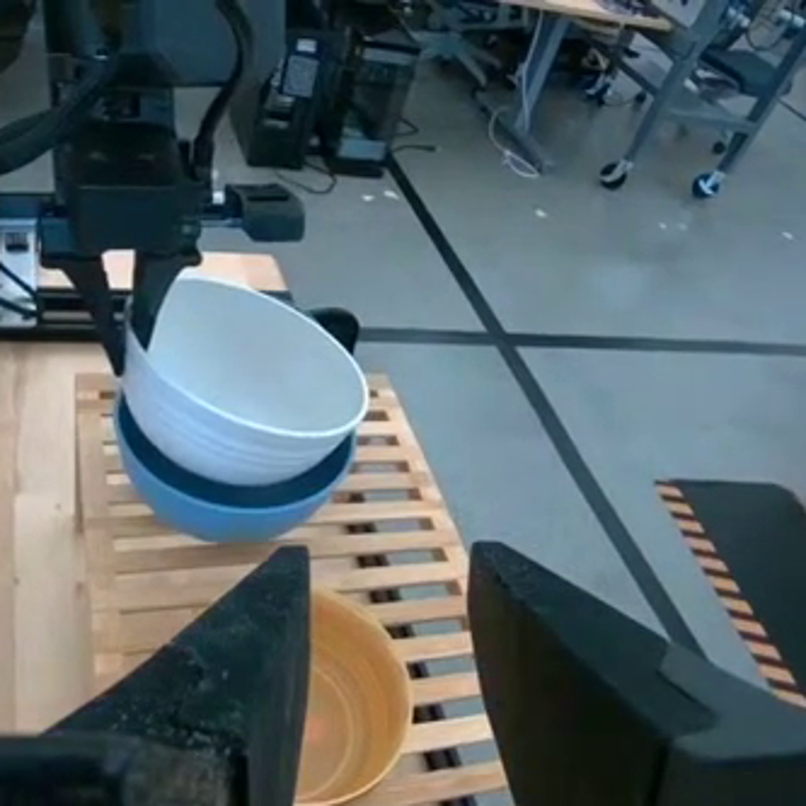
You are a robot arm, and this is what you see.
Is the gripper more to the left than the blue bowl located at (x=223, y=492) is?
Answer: no
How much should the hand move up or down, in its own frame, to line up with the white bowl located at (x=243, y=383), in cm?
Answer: 8.8 cm down
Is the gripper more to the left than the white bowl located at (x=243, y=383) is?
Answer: no
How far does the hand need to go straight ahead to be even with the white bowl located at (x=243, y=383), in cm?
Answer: 39.2 cm
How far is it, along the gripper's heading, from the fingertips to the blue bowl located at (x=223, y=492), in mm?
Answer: 297 mm
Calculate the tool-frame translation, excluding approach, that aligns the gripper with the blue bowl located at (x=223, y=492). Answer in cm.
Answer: 5.8 cm left; 12.2 cm down
